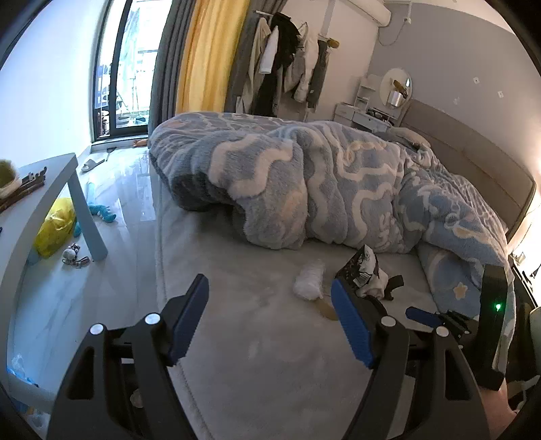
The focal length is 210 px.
How far back from the lens is pixel [327, 390]?
A. 83 millimeters
B. 160 millimeters
C. 43 millimeters
B
What is the distance between the camera and pixel [267, 173]?
A. 1105 millimeters
B. 109 millimeters
C. 237 millimeters
D. 511 millimeters
C
What's the range from the camera to pixel [142, 112]?
A. 1617 millimeters
B. 880 millimeters
C. 479 millimeters
D. 261 millimeters
A
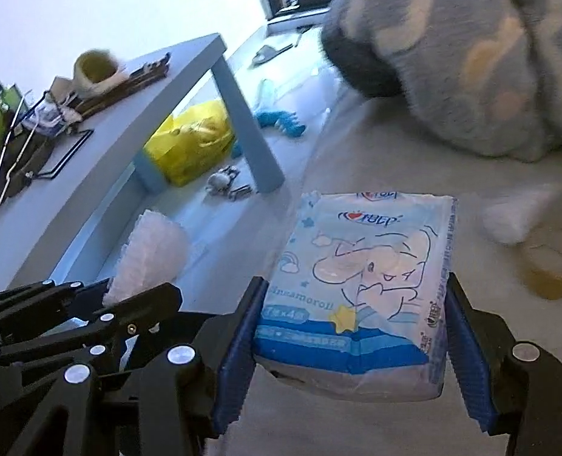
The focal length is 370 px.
How far back from the lens is pixel [42, 169]?
A. 589 millimeters
B. 950 millimeters
C. 226 millimeters
D. 365 millimeters
A
What is the distance between the camera and pixel [404, 31]?
A. 707 millimeters
B. 394 millimeters
C. 1268 millimeters
D. 220 millimeters
D
What's the range from the camera to pixel [423, 228]?
A. 110 millimeters
B. 66 millimeters
A
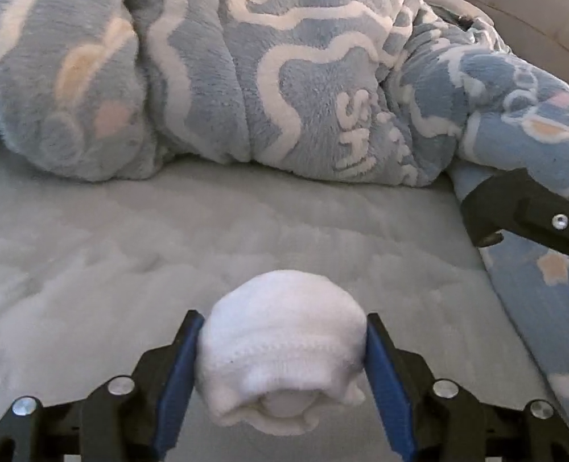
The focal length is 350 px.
How far back from the lens is pixel [117, 60]?
A. 358 millimeters
B. 180 millimeters
C. 713 millimeters
D. 1418 millimeters
B
What is the distance between the camera and pixel [563, 76]?
A. 632 millimeters
B. 1109 millimeters
C. 1947 millimeters
D. 360 millimeters
B
What's the range from the camera to pixel [247, 33]?
A. 244 millimeters
B. 133 millimeters
A
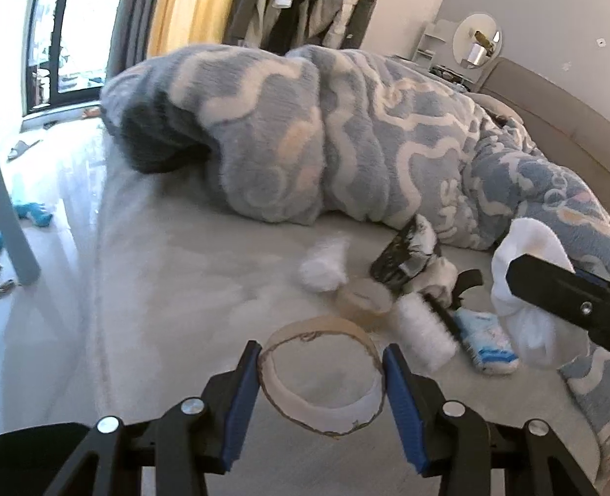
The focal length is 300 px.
How far back from the lens is pixel [385, 304]?
A. 332 millimeters
B. 231 millimeters
B
What is the distance between the camera and pixel [526, 201]?
A. 683 millimeters
B. 82 millimeters
C. 337 millimeters
D. 166 millimeters
C
What's the range from the camera to pixel [445, 454]?
A. 15 millimeters
B. 55 millimeters
C. 28 millimeters
B
